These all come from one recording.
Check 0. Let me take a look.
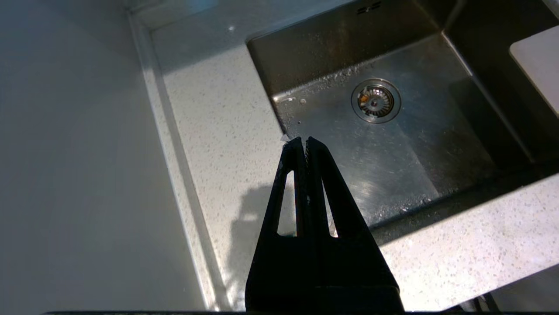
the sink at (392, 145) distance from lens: 64.7 cm
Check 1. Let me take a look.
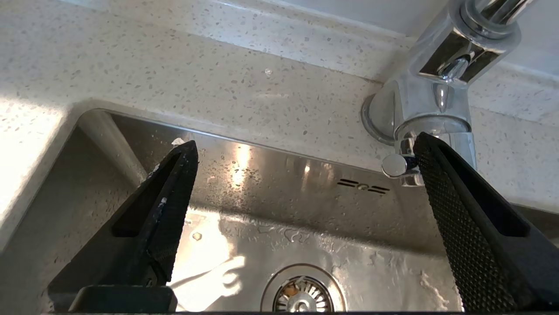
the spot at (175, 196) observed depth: 9.5 cm
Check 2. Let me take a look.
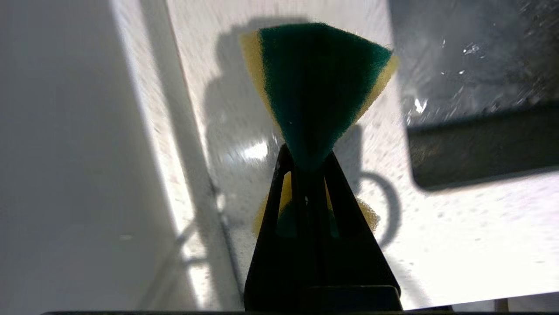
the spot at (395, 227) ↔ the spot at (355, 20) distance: 15.6 cm
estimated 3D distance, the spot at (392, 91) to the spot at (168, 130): 15.5 cm
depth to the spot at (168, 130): 18.5 cm
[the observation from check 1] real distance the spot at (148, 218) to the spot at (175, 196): 1.5 cm
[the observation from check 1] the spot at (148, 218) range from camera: 8.1 cm
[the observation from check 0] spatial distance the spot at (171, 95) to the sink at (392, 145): 48.1 cm
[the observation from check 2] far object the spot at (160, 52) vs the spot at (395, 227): the spot at (395, 227)
